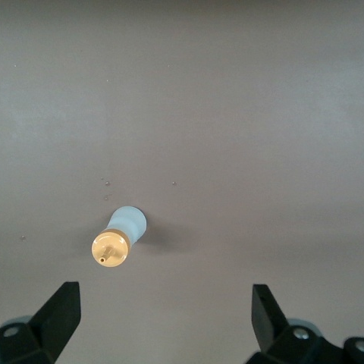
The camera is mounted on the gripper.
Please tell me the depth of the sauce bottle at column 118, row 239 as seen from the camera. [cm] Round it. -> 43
Camera-to-surface at column 230, row 176 range? [cm] Round it. -> 57
How far from the camera would you say the surface at column 196, row 323 is? [cm] Round it. -> 61
Is the surface at column 321, row 323 less than 120 cm away from where the picture was taken? (yes/no) -> Yes
Determine the distance from the surface at column 196, row 323 to the surface at column 321, row 323. [cm] Round it. -> 26
distance from camera to the surface at column 153, row 159? [cm] Round it. -> 57
Tell me the distance from the camera to the surface at column 233, row 303. [cm] Round it. -> 60
